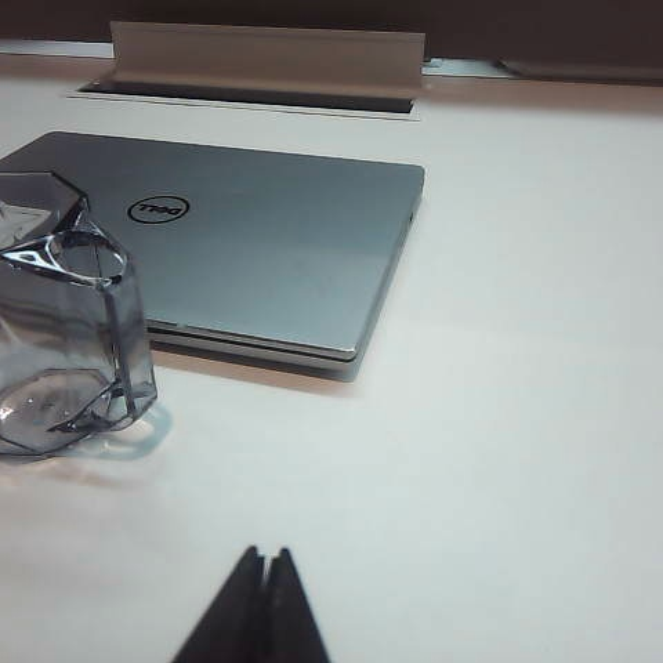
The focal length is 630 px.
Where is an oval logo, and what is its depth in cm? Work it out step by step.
Position in the image: (158, 210)
Edges: (127, 215), (189, 205)
Size in the image = √((189 − 127)² + (215 − 205)²) = 63 px
Physical size ≈ 4.0 cm
Depth = focal length × physical size / size in the image = 630 × 4.0 / 63 = 40.0 cm
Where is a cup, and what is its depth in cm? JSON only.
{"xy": [10, 325], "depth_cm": 22.7}
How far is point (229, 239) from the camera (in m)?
0.38
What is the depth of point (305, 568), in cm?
22.8
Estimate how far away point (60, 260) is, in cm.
21.6
